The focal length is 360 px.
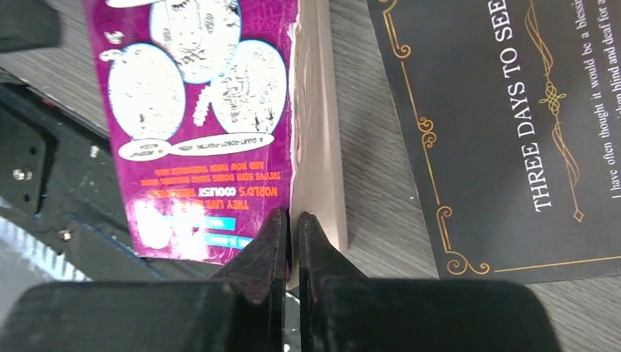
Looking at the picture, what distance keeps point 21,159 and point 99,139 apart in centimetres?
7.0

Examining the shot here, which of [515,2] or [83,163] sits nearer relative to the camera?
[515,2]

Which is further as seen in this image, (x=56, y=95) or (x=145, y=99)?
(x=56, y=95)

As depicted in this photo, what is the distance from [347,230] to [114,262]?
0.17m

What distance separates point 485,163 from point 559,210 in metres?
0.03

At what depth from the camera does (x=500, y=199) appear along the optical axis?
0.503ft

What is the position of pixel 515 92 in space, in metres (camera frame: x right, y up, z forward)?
(0.081, 0.033, 0.145)

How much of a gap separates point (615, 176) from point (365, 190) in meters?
0.10

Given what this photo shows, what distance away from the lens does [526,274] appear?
0.15 meters

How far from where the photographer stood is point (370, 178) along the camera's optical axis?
0.18 m

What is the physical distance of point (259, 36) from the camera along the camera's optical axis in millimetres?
156

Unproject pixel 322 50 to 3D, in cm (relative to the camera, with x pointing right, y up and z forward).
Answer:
(0.5, 5.6, 16.2)

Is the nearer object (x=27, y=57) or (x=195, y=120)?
(x=195, y=120)

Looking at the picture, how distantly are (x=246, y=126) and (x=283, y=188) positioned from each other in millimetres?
33

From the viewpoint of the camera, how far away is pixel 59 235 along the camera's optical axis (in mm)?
264

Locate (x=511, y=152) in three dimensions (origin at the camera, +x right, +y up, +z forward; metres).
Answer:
(0.083, 0.010, 0.149)

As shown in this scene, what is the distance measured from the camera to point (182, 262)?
0.23m

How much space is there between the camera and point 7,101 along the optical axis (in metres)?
0.26

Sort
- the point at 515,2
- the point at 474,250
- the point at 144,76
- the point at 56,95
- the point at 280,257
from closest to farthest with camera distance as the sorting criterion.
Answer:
the point at 280,257, the point at 515,2, the point at 474,250, the point at 144,76, the point at 56,95

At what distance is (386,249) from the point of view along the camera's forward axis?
18.7 centimetres

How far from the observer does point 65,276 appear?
0.28 meters

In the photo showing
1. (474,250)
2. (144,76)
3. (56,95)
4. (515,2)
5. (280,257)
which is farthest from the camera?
(56,95)

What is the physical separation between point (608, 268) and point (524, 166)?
51 mm
